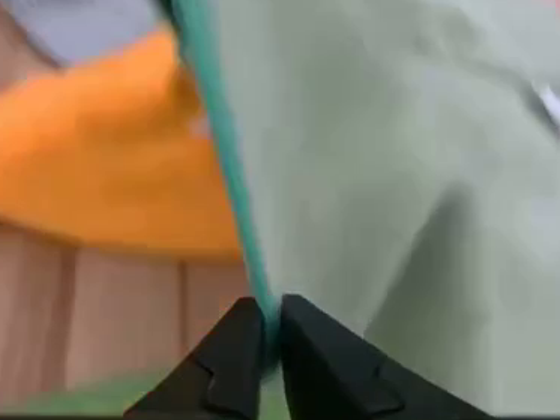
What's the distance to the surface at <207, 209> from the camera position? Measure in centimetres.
approximately 22.0cm
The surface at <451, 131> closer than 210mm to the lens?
no
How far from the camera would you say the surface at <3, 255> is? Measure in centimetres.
approximately 19.2cm
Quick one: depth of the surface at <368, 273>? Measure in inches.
approximately 8.3in
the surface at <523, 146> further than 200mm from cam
yes
